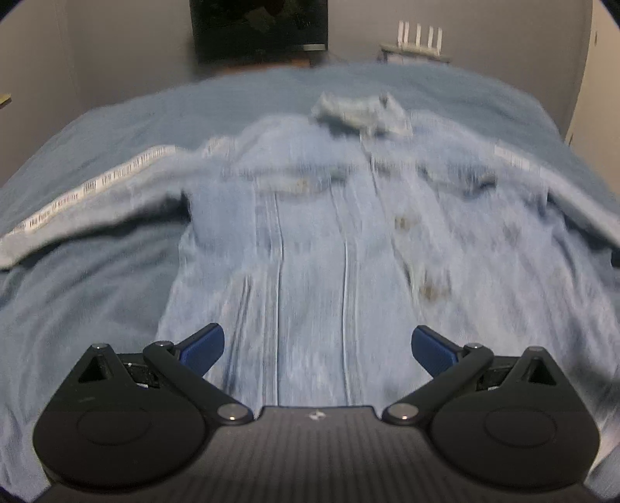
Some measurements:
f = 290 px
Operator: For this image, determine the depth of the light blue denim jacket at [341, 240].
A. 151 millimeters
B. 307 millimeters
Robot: B.
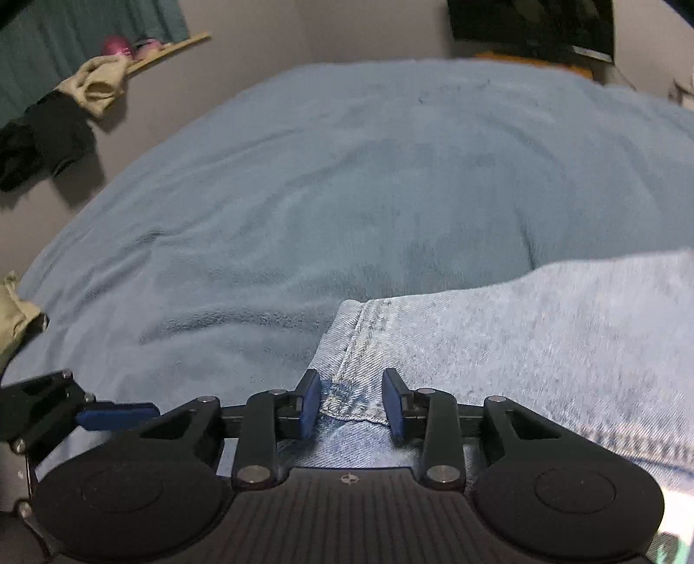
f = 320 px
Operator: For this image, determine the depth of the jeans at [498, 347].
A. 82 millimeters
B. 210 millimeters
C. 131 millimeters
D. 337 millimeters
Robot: C.
